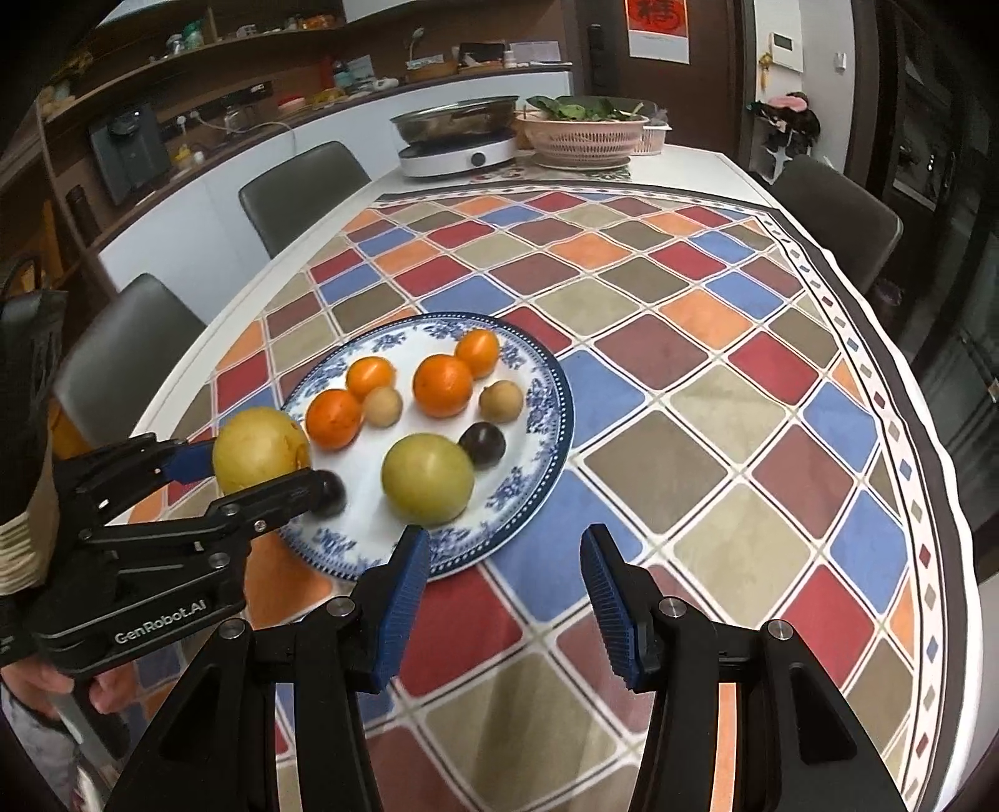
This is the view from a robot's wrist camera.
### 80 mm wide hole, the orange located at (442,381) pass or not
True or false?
True.

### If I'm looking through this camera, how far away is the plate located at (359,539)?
~199 mm.

